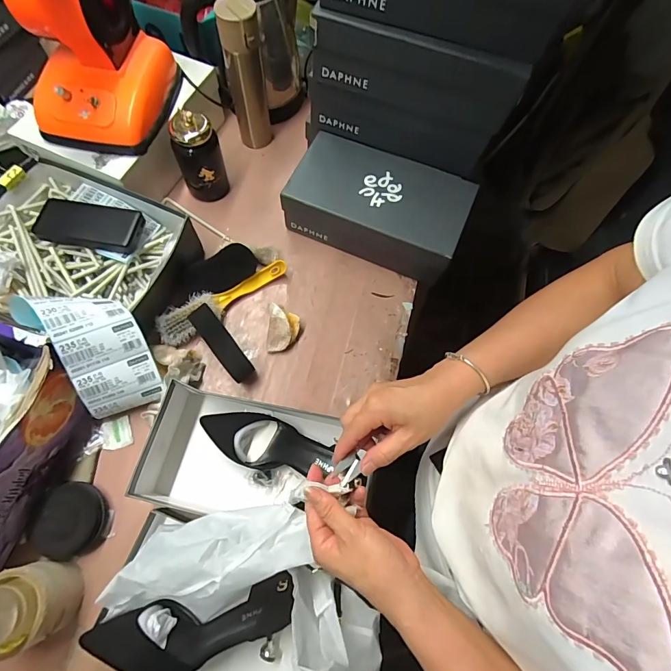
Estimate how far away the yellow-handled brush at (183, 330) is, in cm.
65.0
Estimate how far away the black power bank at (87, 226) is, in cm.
62.4
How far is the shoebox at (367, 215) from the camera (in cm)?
68.6
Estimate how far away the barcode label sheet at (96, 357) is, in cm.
53.2
